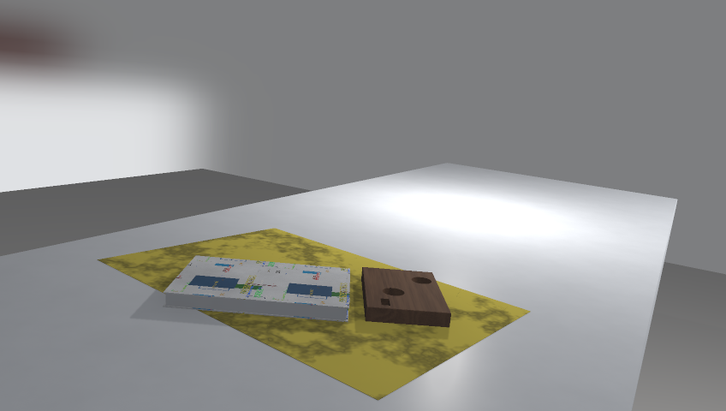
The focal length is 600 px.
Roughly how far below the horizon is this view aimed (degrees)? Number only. 12
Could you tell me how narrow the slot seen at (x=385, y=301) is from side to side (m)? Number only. 0.009
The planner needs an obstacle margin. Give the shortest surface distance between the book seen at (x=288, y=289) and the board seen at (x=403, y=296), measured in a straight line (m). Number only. 0.014
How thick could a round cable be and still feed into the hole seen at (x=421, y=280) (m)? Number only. 0.023
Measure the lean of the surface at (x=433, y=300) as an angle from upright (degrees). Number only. 90
